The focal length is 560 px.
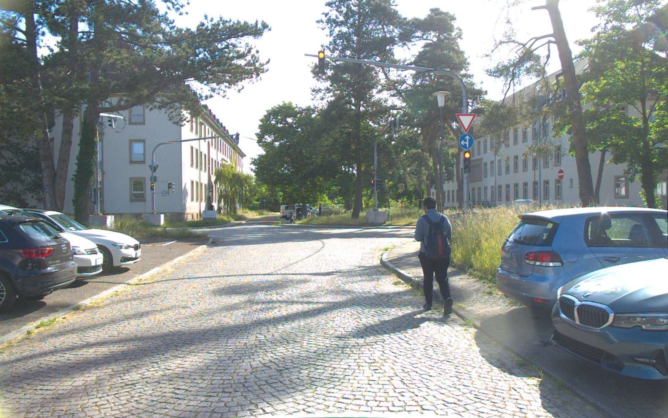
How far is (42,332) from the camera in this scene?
7743 millimetres

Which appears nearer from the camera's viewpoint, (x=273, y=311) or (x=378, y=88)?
(x=273, y=311)

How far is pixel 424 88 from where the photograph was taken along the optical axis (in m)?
45.5

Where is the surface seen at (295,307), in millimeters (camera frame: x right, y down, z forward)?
(-679, 1509, 8741)

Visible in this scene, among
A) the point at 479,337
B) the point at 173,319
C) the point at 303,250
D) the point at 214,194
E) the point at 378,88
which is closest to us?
the point at 479,337

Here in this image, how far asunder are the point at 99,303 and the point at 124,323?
254 centimetres

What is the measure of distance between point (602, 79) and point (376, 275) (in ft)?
84.3

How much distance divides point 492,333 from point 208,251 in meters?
16.3

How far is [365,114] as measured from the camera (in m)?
49.1

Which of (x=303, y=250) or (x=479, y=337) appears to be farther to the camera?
(x=303, y=250)

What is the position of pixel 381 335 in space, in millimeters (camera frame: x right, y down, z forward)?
(509, 1514, 6879)

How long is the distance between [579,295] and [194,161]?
5860 cm

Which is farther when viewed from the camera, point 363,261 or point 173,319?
point 363,261

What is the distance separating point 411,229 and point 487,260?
25014 millimetres

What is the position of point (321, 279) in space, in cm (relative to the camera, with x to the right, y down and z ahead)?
(-38, 153, 1219)

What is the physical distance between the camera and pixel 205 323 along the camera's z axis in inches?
300

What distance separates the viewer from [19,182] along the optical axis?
45.6 metres

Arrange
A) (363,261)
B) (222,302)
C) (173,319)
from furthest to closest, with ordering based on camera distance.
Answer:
(363,261), (222,302), (173,319)

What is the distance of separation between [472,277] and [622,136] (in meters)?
27.6

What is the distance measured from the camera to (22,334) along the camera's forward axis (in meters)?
7.53

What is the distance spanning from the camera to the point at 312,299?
965cm

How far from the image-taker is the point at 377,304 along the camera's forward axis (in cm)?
911

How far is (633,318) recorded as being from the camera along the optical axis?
4708mm
